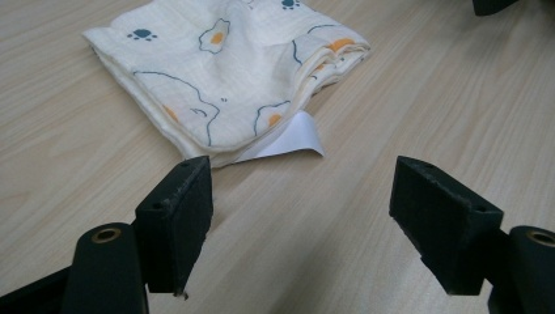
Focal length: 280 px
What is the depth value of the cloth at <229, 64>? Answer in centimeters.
That's 17.6 cm.
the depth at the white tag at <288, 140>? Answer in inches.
Roughly 6.1 in from the viewpoint.
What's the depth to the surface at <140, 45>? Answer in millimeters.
Estimated at 186 mm.
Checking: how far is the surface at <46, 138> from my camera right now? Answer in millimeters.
Looks like 160 mm.
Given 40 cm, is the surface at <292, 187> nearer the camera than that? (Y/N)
Y
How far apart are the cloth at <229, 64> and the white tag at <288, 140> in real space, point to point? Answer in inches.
About 2.5 in apart.
